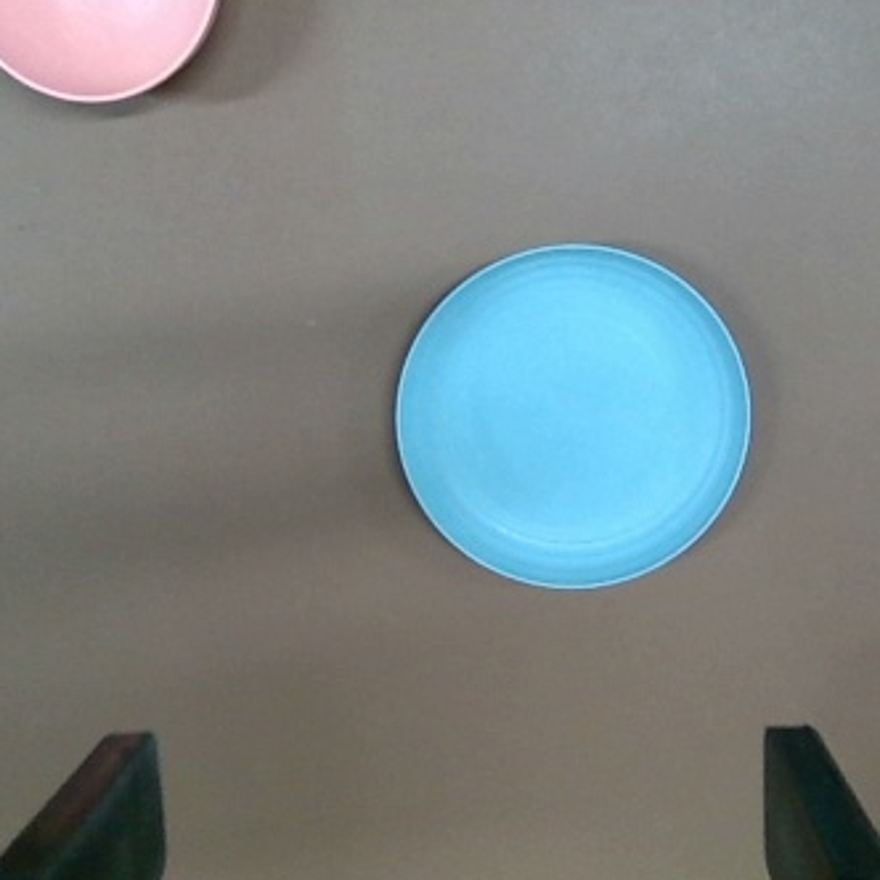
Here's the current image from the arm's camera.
[INFO] the blue plate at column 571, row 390 left/right from fingers: right by 36 mm
[INFO] sensor-to-blue plate distance: 595 mm
